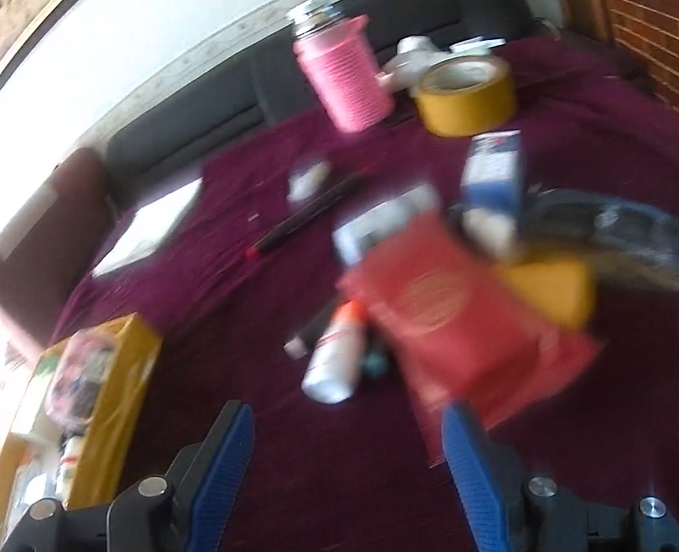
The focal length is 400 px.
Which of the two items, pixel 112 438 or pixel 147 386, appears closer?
pixel 112 438

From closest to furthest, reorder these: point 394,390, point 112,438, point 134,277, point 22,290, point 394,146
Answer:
point 394,390 < point 112,438 < point 394,146 < point 134,277 < point 22,290

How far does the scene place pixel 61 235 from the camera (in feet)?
4.579

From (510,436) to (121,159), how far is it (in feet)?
5.980

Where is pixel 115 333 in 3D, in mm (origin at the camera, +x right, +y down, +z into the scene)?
(-223, 53, 350)

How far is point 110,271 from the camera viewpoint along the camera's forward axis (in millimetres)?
578

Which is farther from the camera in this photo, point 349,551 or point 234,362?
point 234,362

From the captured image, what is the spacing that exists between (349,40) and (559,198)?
323 mm

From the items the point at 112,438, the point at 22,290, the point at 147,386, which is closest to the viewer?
the point at 112,438

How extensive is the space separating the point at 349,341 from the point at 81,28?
203.9 centimetres

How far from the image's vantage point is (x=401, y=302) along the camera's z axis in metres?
0.213

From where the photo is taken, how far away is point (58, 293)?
1.323 m

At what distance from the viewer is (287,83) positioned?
1.337 metres

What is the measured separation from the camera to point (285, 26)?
1435 millimetres

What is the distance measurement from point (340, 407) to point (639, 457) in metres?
0.172

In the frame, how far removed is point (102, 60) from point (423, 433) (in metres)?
2.021

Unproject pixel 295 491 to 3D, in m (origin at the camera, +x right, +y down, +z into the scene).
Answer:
(-0.026, 0.122, 0.204)

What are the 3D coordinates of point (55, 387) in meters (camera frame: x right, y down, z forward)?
(-0.274, 0.100, 0.300)

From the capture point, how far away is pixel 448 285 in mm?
206

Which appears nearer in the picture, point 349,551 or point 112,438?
point 349,551

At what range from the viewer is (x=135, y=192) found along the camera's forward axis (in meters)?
1.572

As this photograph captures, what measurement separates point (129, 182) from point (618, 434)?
1.842m

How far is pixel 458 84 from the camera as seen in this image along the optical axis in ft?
1.267
